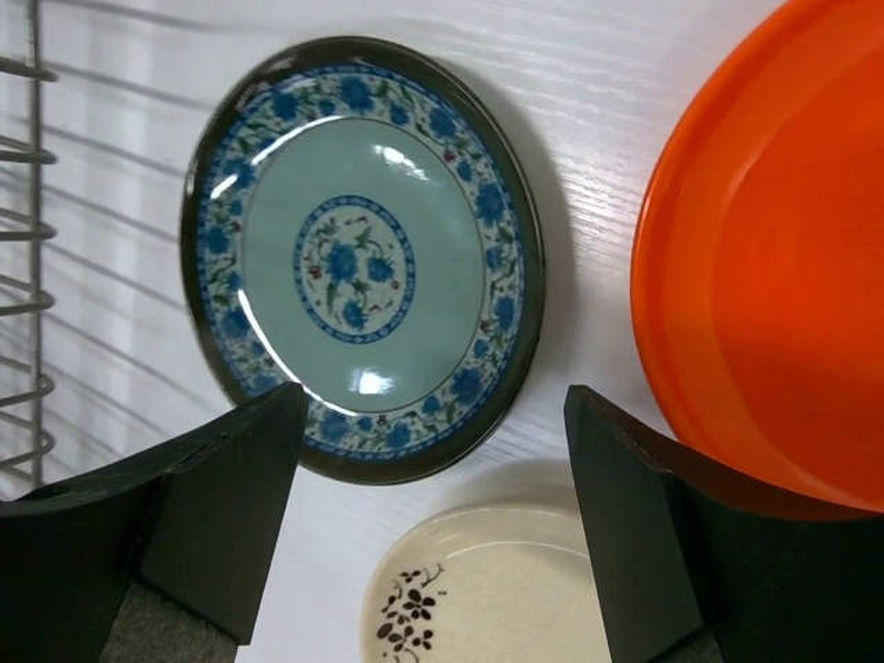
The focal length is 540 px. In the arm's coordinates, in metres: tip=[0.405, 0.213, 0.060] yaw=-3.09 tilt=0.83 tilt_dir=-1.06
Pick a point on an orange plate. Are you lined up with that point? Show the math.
Orange plate: pixel (760, 249)
Going straight down, the gripper lands at: (480, 373)
Error right in the picture ≈ 0.078 m
Error up in the picture ≈ 0.040 m
Picture right, in the arm's axes = (cos(yaw), sin(yaw)) = (cos(-3.09), sin(-3.09)) = (-0.999, -0.052)
Picture up, in the arm's axes = (-sin(yaw), cos(yaw)) = (0.052, -0.999)
Move = error right × picture right + error up × picture up = 0.078 × (-0.999, -0.052) + 0.040 × (0.052, -0.999) = (-0.076, -0.044) m
Goal = tip + move = (0.405, 0.213) + (-0.076, -0.044) = (0.329, 0.169) m
Distance to move = √((-0.076)² + (-0.044)²) = 0.088 m
Lined up (within 0.02 m)? 0.088 ≥ 0.02, so no
